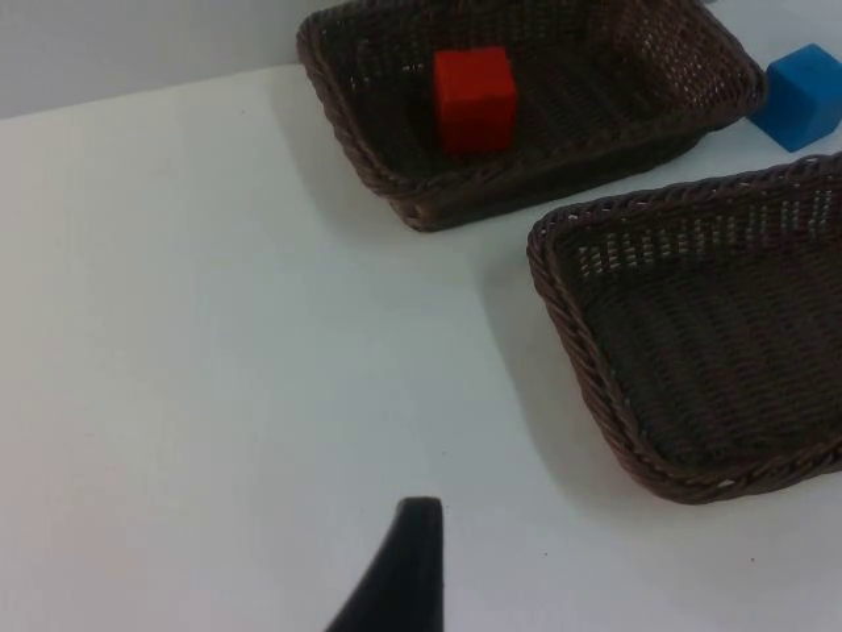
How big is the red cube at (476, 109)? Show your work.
True size: about 6.8 cm
Endpoints: (472, 49), (479, 152)
Apparent size = sqrt((479 - 472)^2 + (152 - 49)^2) = 103 px
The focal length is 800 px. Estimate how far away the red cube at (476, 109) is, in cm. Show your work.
Depth = focal length * true size / apparent size = 800 * 6.8 / 103 = 52.8 cm
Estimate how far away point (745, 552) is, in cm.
43.7
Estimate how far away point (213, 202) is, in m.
0.56
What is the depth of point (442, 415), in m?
0.48
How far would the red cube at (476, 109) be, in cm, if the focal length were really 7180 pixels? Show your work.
Depth = focal length * true size / apparent size = 7180 * 6.8 / 103 = 474.0 cm
